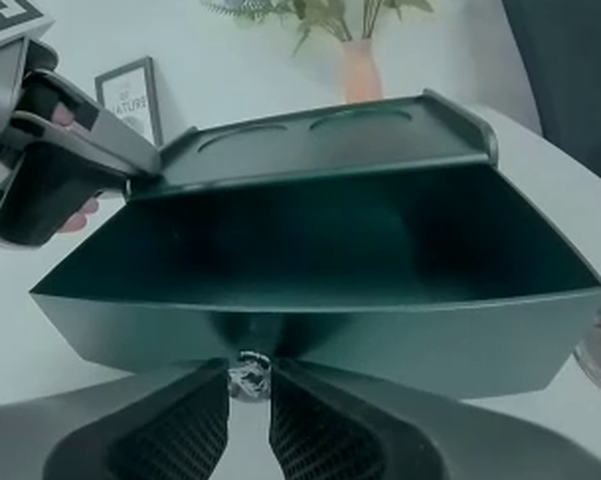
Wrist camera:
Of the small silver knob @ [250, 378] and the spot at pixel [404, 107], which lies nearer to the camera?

Pretty sure it's the small silver knob @ [250, 378].

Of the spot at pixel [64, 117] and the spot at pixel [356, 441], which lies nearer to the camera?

Pretty sure it's the spot at pixel [356, 441].

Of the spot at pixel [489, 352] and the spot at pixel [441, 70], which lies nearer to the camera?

Pretty sure it's the spot at pixel [489, 352].

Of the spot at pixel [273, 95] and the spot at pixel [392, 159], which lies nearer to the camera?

Pretty sure it's the spot at pixel [392, 159].

